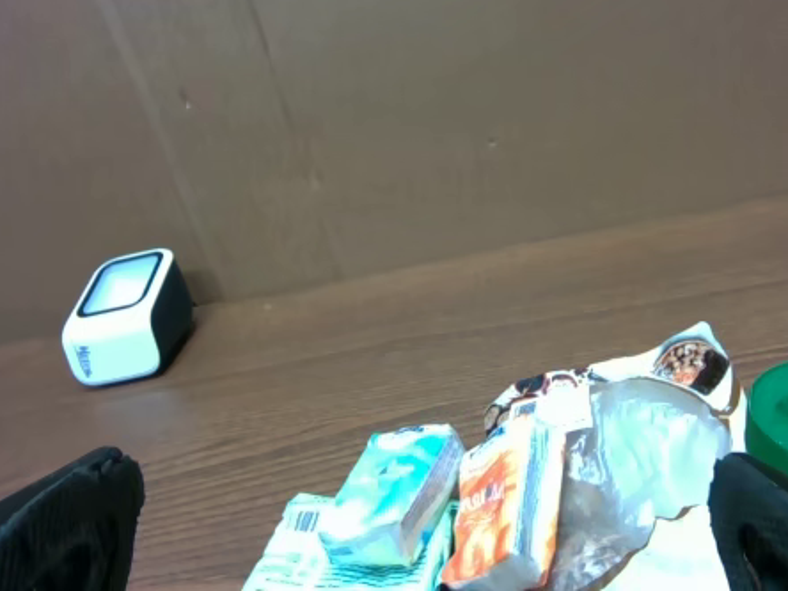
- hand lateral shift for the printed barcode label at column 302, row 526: left: 7.4 centimeters
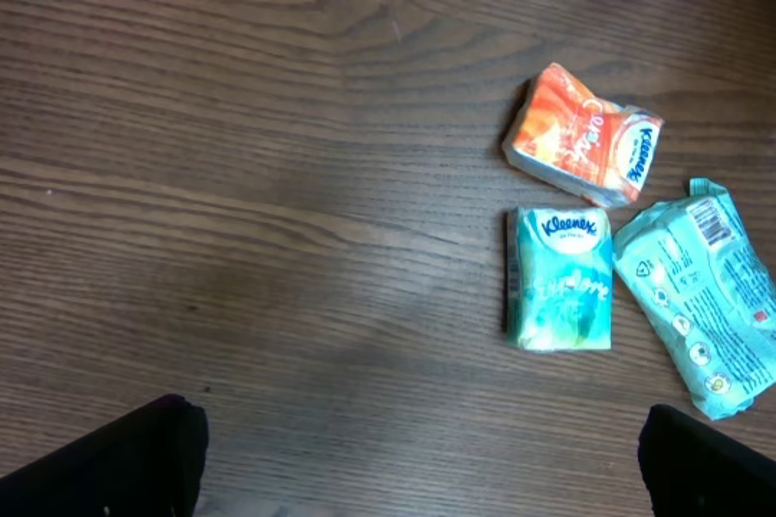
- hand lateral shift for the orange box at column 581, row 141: right: 8.4 centimeters
